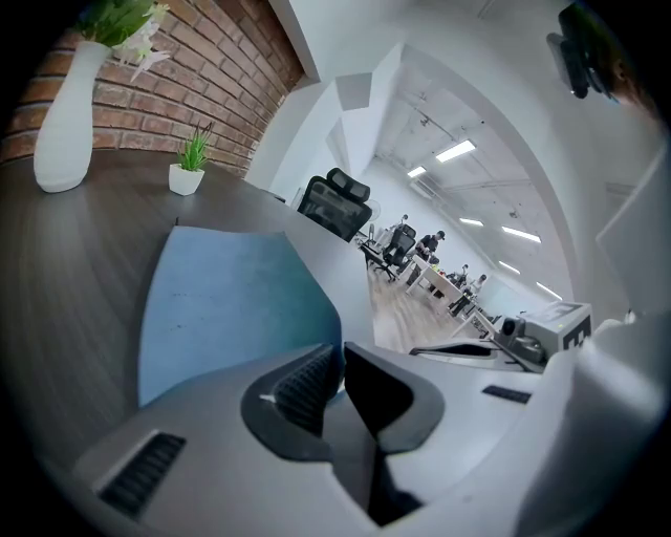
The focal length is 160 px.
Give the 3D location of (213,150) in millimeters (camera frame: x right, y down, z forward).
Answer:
(-545, -523, 501)

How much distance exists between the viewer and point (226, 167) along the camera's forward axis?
25.19 inches

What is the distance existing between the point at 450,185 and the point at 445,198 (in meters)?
0.497

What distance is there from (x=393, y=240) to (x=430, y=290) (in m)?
2.058

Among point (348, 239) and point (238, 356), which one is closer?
point (238, 356)

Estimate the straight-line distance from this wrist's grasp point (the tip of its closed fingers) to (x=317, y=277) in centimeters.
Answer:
14.9

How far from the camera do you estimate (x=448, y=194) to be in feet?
13.264

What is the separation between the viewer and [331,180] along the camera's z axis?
1089 mm

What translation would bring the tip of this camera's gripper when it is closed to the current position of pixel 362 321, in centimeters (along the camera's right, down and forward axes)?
(3.0, 2.3, 10.7)

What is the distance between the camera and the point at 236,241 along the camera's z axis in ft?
0.618

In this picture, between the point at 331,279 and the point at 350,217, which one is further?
the point at 350,217

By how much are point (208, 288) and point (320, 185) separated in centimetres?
113.9

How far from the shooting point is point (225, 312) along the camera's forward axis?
11.2 centimetres

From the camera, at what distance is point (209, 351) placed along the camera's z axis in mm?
82

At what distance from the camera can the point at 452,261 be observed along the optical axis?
434.9 cm

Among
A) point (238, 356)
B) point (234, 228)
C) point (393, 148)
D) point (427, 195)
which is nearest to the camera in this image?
point (238, 356)

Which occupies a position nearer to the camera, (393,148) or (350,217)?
(350,217)

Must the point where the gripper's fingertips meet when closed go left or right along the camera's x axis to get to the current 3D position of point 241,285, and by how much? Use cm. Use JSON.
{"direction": "left", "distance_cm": 10.1}

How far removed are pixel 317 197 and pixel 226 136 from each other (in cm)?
67.8

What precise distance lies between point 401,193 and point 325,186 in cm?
409.5

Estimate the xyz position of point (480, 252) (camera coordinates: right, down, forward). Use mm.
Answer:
(4802, -514, 4152)

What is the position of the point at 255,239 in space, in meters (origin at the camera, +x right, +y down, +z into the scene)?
(-0.121, -0.042, 0.221)

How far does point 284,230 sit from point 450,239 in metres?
5.473

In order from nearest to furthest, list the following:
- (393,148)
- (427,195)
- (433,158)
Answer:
(433,158) → (393,148) → (427,195)

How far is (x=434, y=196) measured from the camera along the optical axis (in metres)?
4.110

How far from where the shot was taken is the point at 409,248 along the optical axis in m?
2.858

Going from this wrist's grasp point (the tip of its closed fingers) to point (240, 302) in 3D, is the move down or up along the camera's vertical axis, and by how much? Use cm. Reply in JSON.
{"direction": "up", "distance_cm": 2.2}
